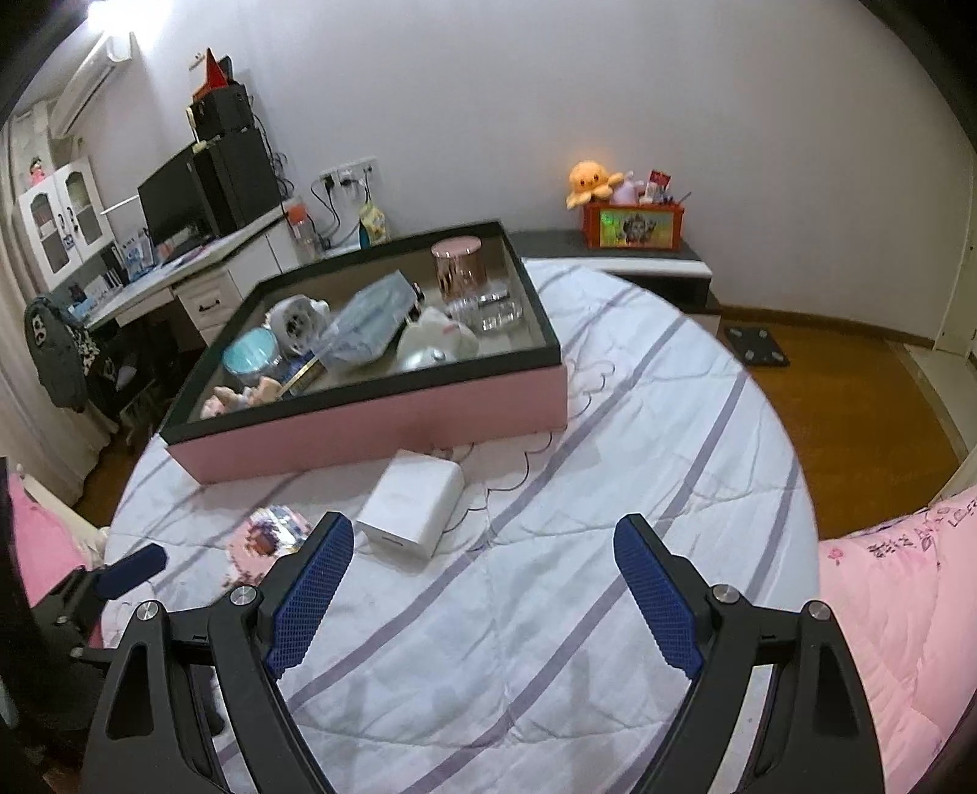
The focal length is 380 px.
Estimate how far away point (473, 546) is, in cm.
18.0
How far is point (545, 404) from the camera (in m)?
0.21
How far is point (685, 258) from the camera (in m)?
1.01
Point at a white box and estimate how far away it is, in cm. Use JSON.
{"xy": [409, 505], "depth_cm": 18.1}
